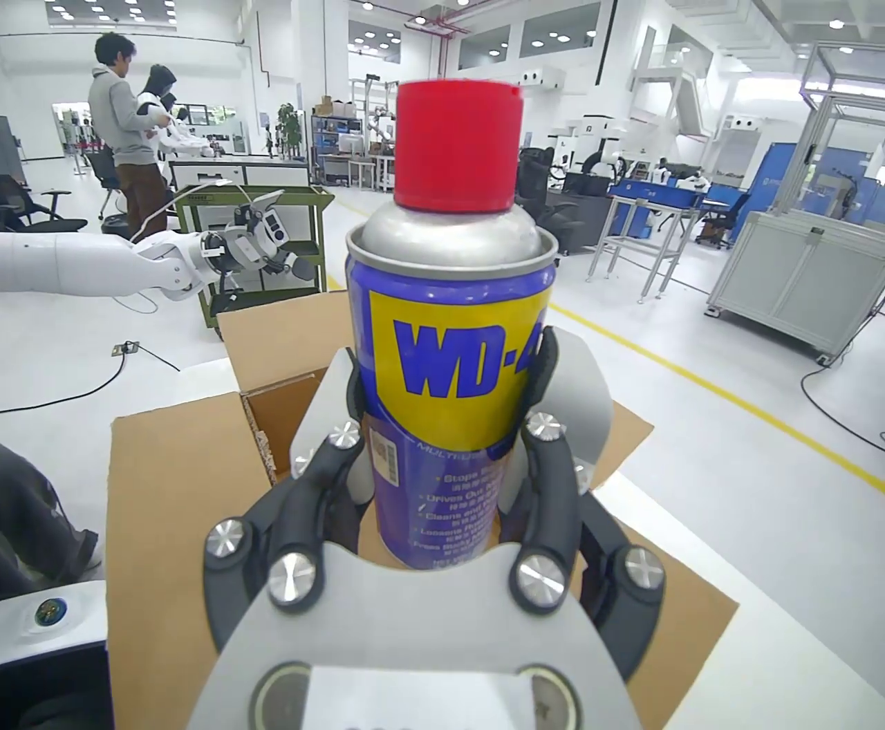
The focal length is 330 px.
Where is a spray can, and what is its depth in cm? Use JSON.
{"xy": [450, 269], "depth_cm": 7.7}
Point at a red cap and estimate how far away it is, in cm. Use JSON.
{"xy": [456, 128], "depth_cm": 7.3}
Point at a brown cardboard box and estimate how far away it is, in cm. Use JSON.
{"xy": [195, 464], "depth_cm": 28.6}
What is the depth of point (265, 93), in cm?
556.0
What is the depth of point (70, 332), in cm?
171.3
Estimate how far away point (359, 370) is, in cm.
10.9
